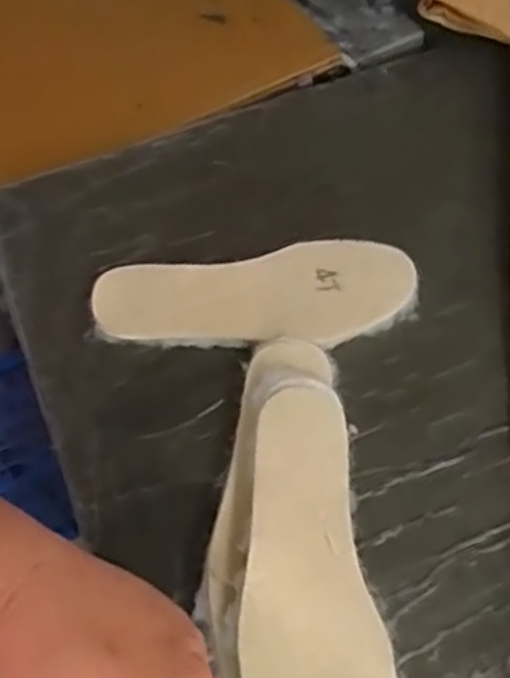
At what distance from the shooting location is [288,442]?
21.17 inches

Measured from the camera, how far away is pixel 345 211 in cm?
67.3

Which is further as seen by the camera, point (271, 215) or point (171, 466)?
point (271, 215)

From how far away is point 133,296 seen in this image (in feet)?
2.005

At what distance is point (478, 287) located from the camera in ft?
2.088

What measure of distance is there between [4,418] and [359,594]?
0.545 metres

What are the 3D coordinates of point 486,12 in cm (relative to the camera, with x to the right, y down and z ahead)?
(23.0, -32.5, 73.2)

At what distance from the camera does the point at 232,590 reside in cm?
49.2

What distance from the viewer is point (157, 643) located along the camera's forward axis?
0.287 meters

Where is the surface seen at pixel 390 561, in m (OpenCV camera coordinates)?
(0.094, 0.153, 0.534)

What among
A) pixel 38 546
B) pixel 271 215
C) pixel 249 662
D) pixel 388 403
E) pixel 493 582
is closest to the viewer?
pixel 38 546

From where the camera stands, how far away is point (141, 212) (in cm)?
67.9

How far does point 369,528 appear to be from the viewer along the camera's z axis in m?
0.545

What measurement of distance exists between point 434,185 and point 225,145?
19.6 centimetres

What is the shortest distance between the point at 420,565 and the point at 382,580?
0.096ft

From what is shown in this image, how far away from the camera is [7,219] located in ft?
2.241

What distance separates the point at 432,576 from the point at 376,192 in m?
0.330

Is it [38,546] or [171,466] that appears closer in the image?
[38,546]

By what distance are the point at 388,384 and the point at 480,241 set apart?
0.160m

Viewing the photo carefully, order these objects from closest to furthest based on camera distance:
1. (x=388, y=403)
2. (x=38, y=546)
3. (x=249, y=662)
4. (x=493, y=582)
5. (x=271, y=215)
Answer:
1. (x=38, y=546)
2. (x=249, y=662)
3. (x=493, y=582)
4. (x=388, y=403)
5. (x=271, y=215)

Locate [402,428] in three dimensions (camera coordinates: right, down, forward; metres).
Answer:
(0.113, 0.067, 0.583)

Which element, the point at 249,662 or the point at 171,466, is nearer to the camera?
the point at 249,662

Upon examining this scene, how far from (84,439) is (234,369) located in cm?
12.6
